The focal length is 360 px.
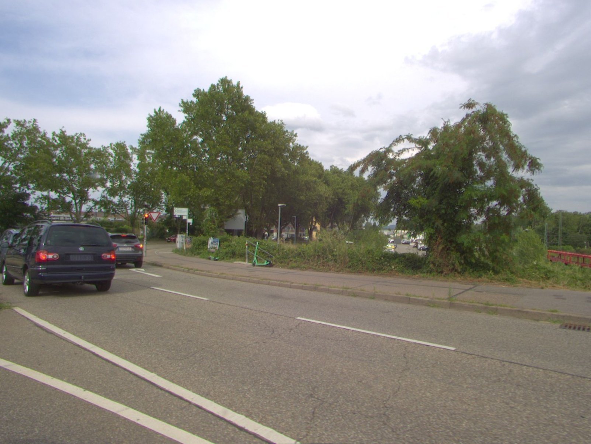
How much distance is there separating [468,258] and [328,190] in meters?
57.0

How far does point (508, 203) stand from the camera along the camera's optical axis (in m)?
10.8

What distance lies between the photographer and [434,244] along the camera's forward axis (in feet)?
41.3

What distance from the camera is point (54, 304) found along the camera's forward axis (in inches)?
305

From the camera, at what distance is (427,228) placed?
1247 cm

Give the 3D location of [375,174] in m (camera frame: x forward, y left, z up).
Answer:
(12.11, -2.69, 1.54)

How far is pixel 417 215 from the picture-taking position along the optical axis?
12876 mm

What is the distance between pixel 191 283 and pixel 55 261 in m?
3.96

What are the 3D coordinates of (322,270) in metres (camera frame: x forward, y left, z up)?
(14.96, -1.15, -1.92)

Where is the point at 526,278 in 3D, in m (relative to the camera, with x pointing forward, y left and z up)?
(10.62, -7.05, -1.66)

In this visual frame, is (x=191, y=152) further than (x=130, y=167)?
No

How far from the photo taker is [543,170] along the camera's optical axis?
403 inches

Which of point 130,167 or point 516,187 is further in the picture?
point 130,167

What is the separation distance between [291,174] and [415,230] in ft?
133

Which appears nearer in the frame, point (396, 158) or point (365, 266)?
point (396, 158)

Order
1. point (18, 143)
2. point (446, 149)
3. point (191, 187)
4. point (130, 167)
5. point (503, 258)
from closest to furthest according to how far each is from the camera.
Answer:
point (446, 149)
point (503, 258)
point (191, 187)
point (18, 143)
point (130, 167)

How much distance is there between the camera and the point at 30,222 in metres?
49.6

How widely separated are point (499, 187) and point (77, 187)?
5985 cm

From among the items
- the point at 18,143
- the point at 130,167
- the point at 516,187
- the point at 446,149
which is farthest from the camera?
the point at 130,167

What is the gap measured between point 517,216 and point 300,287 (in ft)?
23.3

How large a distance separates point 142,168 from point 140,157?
3.79m

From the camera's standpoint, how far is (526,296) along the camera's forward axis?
8.58 m

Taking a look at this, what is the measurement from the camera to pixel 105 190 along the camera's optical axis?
196 feet
